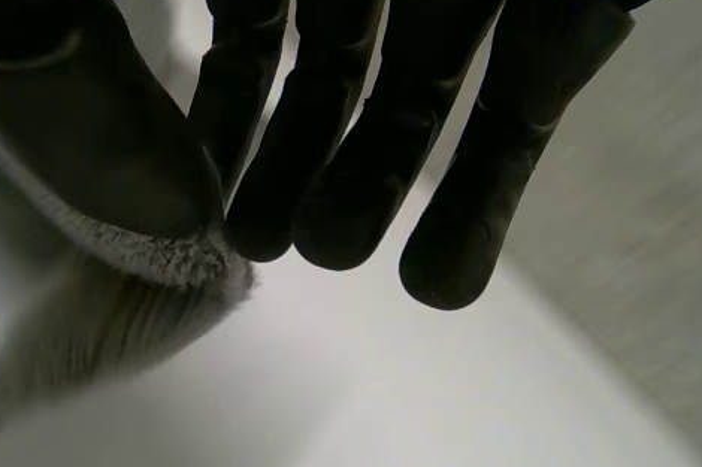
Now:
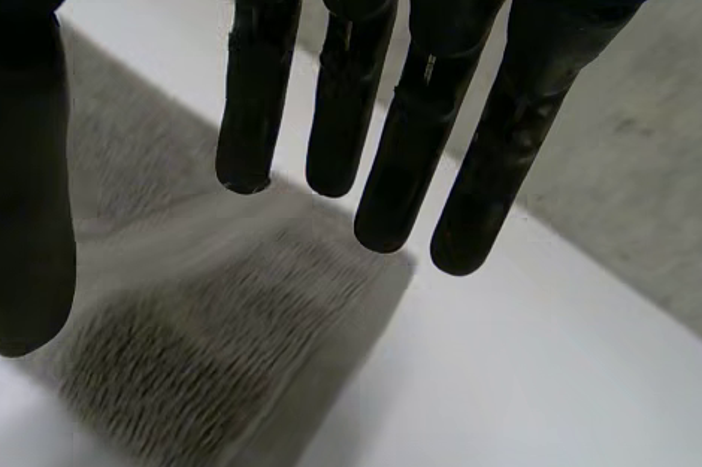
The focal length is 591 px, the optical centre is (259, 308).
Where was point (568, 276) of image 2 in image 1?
[575, 361]
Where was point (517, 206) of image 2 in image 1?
[538, 292]
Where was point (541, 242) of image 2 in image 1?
[556, 328]
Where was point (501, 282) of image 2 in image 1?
[525, 360]
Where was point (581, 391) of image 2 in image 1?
[581, 460]
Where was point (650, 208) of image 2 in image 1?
[650, 313]
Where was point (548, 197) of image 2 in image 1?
[566, 289]
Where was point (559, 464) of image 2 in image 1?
out of view
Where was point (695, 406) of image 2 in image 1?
out of view
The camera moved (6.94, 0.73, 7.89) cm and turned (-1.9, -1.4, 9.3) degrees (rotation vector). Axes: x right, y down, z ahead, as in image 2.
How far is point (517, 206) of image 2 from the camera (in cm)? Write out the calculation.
In image 1: (538, 292)
Lens distortion: small
With the camera's turn undone = (538, 292) rotated by (1.9, 1.4, -9.3) degrees = (549, 225)
Disparity in x = 549 - 517 = 32 px
Pixels from centre = 549 - 259 = 290 px
Depth = (focal length * move right - pixels from centre * move ahead) / disparity = (591 * 6.94 - 290 * 7.89) / 32 = (4101.54 - 2288.1) / 32 = 1813.44 / 32 = 56.7 cm
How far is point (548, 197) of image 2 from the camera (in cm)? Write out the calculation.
In image 1: (566, 289)
Lens distortion: small
With the camera's turn undone = (566, 289) rotated by (1.9, 1.4, -9.3) degrees = (577, 218)
Disparity in x = 577 - 548 = 29 px
Pixels from centre = 577 - 259 = 318 px
Depth = (focal length * move right - pixels from centre * move ahead) / disparity = (591 * 6.94 - 318 * 7.89) / 29 = (4101.54 - 2509.02) / 29 = 1592.52 / 29 = 54.9 cm
